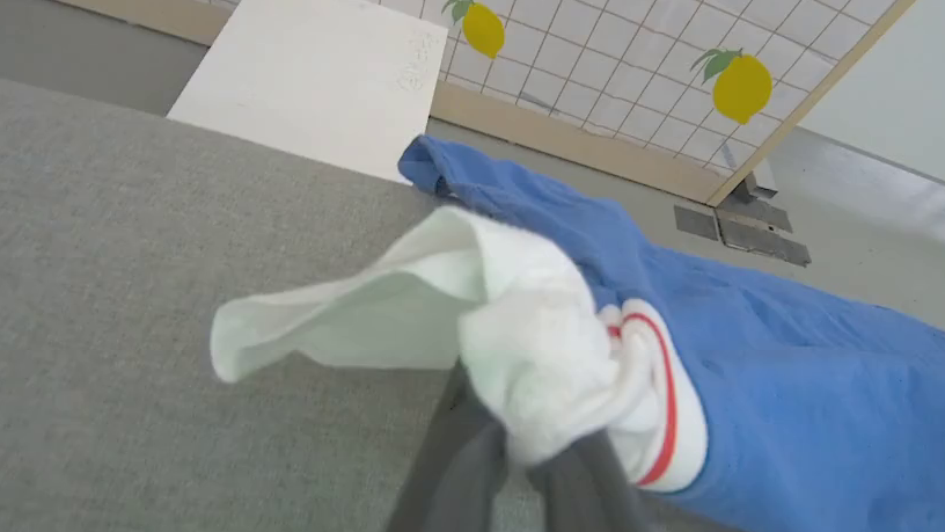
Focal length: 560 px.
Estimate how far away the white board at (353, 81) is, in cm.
55.5
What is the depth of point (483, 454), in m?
0.075
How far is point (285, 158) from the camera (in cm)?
24.6
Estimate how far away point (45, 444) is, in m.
0.152
